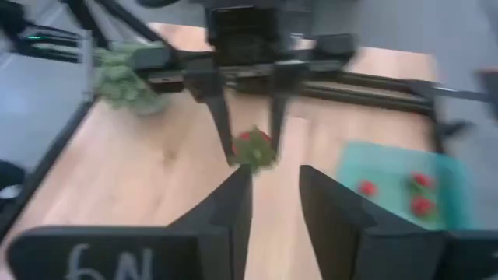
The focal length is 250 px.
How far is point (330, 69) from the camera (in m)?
0.225
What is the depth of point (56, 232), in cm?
3.5
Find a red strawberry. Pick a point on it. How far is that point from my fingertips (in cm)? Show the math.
Where the fingertips would meet: at (271, 182), depth: about 10.9 cm
Red strawberry: at (422, 205), depth: about 41.6 cm
Forward = object depth - fingertip depth = 41.6 - 10.9 = 30.7 cm
Right of the fingertips: about 28.3 cm
Down from the fingertips: about 9.1 cm
Straight-line distance = sqrt(forward^2 + right^2 + down^2) = sqrt(30.7^2 + 28.3^2 + 9.1^2) = 42.7 cm
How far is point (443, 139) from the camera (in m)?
0.471
